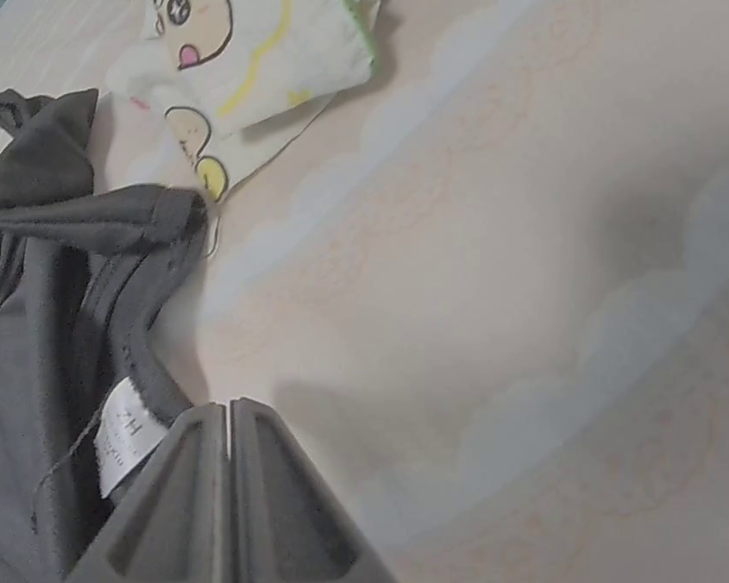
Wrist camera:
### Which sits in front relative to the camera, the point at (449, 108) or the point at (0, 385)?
point at (449, 108)

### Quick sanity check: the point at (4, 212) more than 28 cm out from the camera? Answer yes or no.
no

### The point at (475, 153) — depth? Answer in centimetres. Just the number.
10.8

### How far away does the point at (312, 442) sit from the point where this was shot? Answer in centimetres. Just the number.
10.7

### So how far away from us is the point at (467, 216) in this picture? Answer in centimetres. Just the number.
10.6

